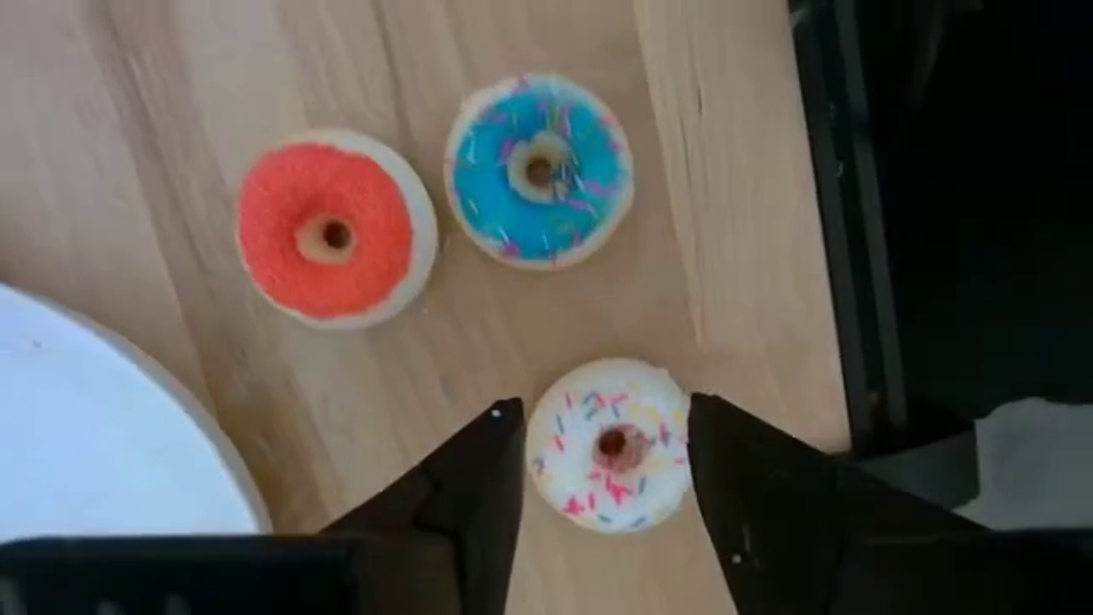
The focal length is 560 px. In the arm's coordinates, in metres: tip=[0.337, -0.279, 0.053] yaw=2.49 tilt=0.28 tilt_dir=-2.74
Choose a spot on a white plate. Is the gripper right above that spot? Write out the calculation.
White plate: at (120, 458)
Spot straight below the gripper: (560, 358)
Error right in the image ≈ -0.121 m
Error up in the image ≈ -0.024 m
Image right, in the arm's axes = (cos(yaw), sin(yaw)) = (cos(2.49), sin(2.49)) = (-0.795, 0.606)
Image up, in the arm's axes = (-sin(yaw), cos(yaw)) = (-0.606, -0.795)
Move = error right × image right + error up × image up = -0.121 × (-0.795, 0.606) + (-0.024) × (-0.606, -0.795) = (0.111, -0.054) m
Target = tip + move = (0.337, -0.279) + (0.111, -0.054) = (0.448, -0.333) m
Distance to move = √(0.111² + (-0.054)²) = 0.123 m
Lined up (within 0.02 m)? 0.123 ≥ 0.02, so no
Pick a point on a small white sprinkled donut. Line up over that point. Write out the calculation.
Small white sprinkled donut: at (608, 468)
Spot straight below the gripper: (560, 358)
Error right in the image ≈ 0.012 m
Error up in the image ≈ -0.030 m
Image right, in the arm's axes = (cos(yaw), sin(yaw)) = (cos(2.49), sin(2.49)) = (-0.795, 0.606)
Image up, in the arm's axes = (-sin(yaw), cos(yaw)) = (-0.606, -0.795)
Move = error right × image right + error up × image up = 0.012 × (-0.795, 0.606) + (-0.030) × (-0.606, -0.795) = (0.009, 0.031) m
Target = tip + move = (0.337, -0.279) + (0.009, 0.031) = (0.346, -0.248) m
Distance to move = √(0.009² + 0.031²) = 0.032 m
Lined up before the move (within 0.02 m)? 0.032 ≥ 0.02, so no
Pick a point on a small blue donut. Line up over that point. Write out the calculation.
Small blue donut: at (537, 161)
Spot straight below the gripper: (560, 358)
Error right in the image ≈ -0.008 m
Error up in the image ≈ 0.054 m
Image right, in the arm's axes = (cos(yaw), sin(yaw)) = (cos(2.49), sin(2.49)) = (-0.795, 0.606)
Image up, in the arm's axes = (-sin(yaw), cos(yaw)) = (-0.606, -0.795)
Move = error right × image right + error up × image up = -0.008 × (-0.795, 0.606) + 0.054 × (-0.606, -0.795) = (-0.026, -0.048) m
Target = tip + move = (0.337, -0.279) + (-0.026, -0.048) = (0.311, -0.327) m
Distance to move = √((-0.026)² + (-0.048)²) = 0.055 m
Lined up before the move (within 0.02 m)? 0.055 ≥ 0.02, so no
